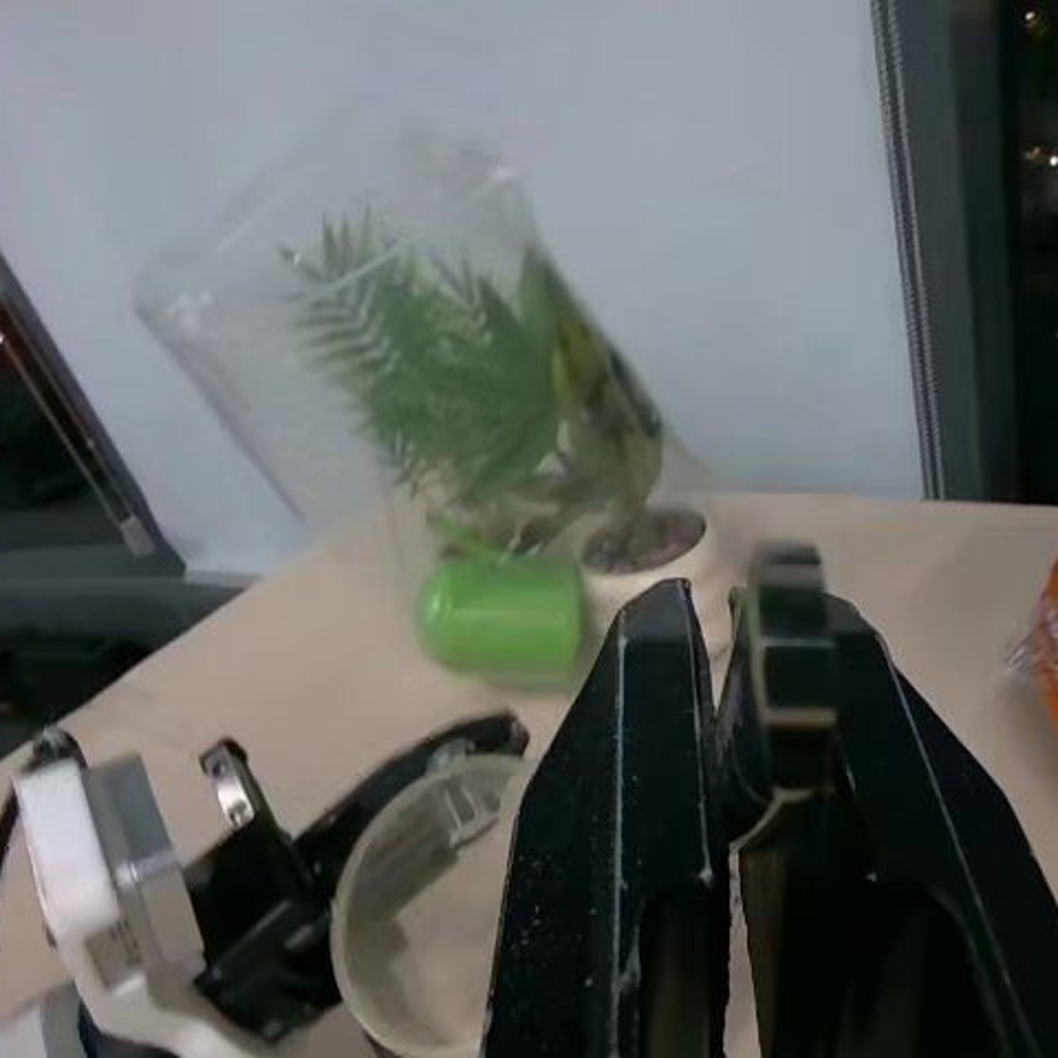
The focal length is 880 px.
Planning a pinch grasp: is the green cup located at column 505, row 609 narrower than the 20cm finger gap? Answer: Yes.
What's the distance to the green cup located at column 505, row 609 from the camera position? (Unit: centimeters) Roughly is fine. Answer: That's 47cm.
